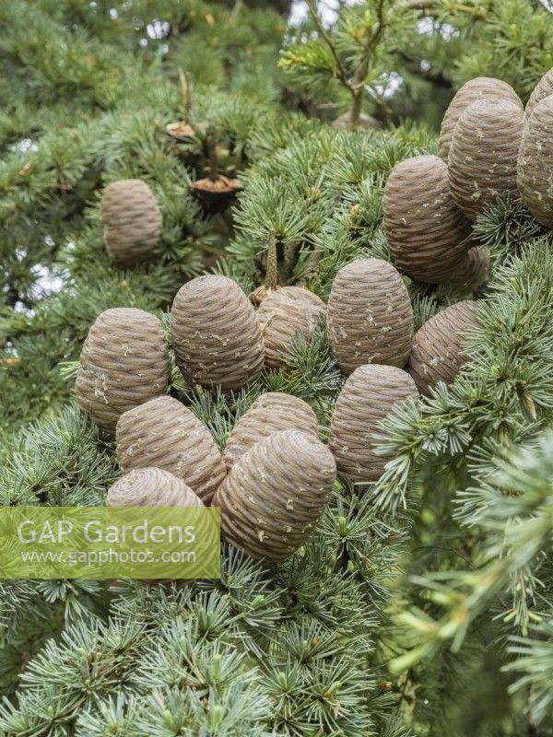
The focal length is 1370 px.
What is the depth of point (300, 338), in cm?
94.0
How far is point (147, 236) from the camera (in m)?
1.173
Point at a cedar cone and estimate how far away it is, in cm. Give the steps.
Location: (122, 365)
Opposite edges: (99, 425), (142, 310)
Size in pixels = √((142 − 99)² + (425 − 310)²) = 123 px
Actual size ≈ 8.2 cm
Distance = focal length × actual size ÷ size in pixels = 1370 × 8.2 ÷ 123 = 91.3 cm
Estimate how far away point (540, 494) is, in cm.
68.5
